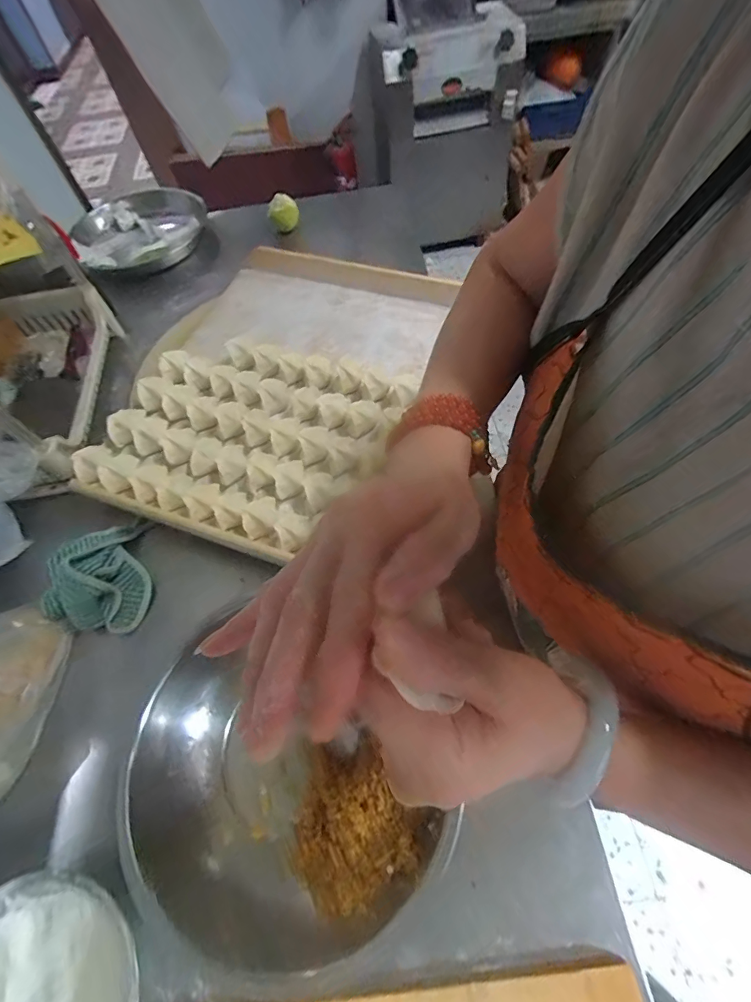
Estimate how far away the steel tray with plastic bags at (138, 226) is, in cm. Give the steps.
Edge pixels: (76, 250), (207, 209)
Physical size: about 29.4 cm
Size in pixels = sqrt((207 - 76)^2 + (250 - 209)^2) = 137 px
Focal length: about 420 px
Distance from the camera = focal length * physical size / size in pixels = 420 * 29.4 / 137 = 90.1 cm
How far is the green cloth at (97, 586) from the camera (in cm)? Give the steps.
Edge pixels: (43, 593), (155, 593)
Physical size: about 13.5 cm
Size in pixels = 155 - 43 = 112 px
Distance from the camera = focal length * physical size / size in pixels = 420 * 13.5 / 112 = 50.6 cm
